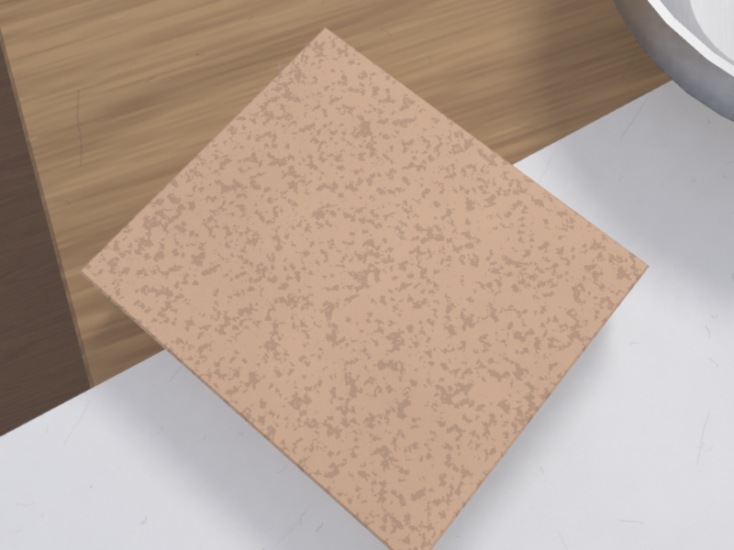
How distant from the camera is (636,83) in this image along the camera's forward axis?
0.908 feet

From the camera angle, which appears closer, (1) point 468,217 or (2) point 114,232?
(1) point 468,217

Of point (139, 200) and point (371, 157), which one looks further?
point (139, 200)

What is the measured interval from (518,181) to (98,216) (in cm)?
14.7

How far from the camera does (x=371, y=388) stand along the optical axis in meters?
0.207

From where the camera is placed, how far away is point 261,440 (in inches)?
9.35

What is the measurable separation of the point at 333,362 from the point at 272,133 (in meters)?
0.075

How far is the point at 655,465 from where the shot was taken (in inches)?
9.28

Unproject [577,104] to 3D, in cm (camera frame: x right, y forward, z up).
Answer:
(7.9, 27.4, 6.4)

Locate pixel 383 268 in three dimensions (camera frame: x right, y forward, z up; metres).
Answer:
(0.005, 0.217, 0.002)

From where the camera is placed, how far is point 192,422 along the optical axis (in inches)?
9.42

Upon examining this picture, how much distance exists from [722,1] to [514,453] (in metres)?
0.192

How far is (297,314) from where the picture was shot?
0.699 ft

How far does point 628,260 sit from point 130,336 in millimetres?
163

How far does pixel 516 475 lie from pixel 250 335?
9.7 centimetres

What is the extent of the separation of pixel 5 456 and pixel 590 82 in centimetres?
24.3

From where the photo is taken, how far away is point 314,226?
221 mm

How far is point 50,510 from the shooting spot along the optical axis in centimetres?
23.1

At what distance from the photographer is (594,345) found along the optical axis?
247 millimetres

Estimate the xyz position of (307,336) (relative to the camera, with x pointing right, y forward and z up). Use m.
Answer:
(-0.017, 0.211, -0.018)
